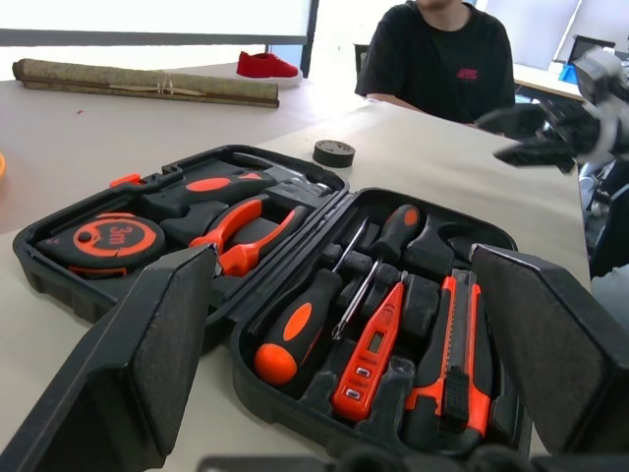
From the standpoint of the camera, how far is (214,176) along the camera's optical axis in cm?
34.1

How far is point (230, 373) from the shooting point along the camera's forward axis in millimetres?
206

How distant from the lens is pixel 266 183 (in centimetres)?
34.7

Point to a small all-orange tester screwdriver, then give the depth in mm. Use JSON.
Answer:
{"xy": [371, 348], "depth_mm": 212}

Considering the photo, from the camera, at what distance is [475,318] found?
0.245 m

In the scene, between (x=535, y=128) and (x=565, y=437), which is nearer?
(x=565, y=437)

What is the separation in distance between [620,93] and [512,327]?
1.404ft

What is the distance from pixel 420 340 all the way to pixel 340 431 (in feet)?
0.290

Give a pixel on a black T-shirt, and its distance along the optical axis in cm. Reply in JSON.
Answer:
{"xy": [448, 54], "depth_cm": 93.6}

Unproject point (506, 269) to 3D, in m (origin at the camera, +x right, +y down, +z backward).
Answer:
(0.044, 0.007, -0.087)

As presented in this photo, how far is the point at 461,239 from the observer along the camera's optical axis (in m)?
0.337

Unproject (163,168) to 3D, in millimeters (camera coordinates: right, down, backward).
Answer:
(-127, -59, -329)

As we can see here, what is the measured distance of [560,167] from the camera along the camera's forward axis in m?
0.441

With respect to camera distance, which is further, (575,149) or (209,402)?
(575,149)

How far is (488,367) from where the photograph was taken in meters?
0.207

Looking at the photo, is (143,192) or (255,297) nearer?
(255,297)

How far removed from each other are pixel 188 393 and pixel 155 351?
21 millimetres

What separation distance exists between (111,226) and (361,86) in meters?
0.883

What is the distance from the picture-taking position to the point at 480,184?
0.511 metres
